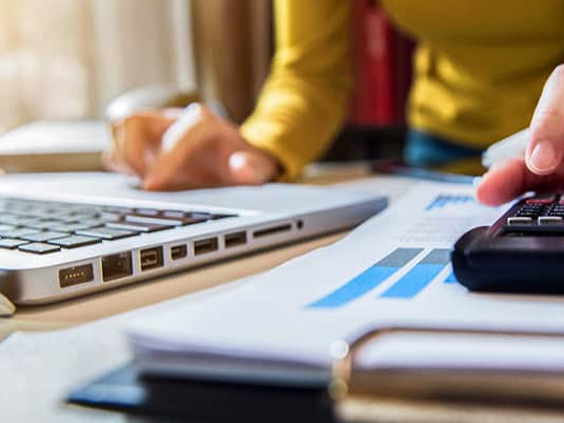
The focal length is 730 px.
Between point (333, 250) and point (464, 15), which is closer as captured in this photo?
point (333, 250)

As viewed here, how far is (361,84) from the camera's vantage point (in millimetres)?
1589

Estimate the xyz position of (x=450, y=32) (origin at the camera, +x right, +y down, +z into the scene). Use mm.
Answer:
(236, -251, 1000)

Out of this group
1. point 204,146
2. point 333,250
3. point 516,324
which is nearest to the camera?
point 516,324

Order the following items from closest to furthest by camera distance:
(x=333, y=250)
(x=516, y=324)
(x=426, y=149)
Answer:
1. (x=516, y=324)
2. (x=333, y=250)
3. (x=426, y=149)

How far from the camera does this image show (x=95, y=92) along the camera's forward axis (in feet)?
5.07

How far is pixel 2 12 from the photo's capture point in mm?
1446

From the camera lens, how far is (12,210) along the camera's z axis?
0.50 m

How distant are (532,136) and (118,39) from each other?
131 cm

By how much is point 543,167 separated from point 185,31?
137 centimetres

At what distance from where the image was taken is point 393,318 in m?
0.23

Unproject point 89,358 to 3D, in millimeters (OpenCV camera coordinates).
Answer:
(-74, 57, 292)

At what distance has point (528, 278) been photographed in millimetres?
253

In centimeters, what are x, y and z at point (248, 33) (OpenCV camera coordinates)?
(-7, -40, 166)

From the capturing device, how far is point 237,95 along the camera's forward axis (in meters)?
1.64

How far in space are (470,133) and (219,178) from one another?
0.57 metres

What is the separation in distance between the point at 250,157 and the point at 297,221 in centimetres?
21

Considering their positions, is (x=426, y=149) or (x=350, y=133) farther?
(x=350, y=133)

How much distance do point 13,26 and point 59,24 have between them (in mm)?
87

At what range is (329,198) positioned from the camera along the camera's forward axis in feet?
1.72

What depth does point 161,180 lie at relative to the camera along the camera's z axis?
0.61 meters

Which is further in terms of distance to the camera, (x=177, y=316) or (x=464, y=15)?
(x=464, y=15)

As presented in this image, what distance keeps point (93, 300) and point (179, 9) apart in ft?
4.48
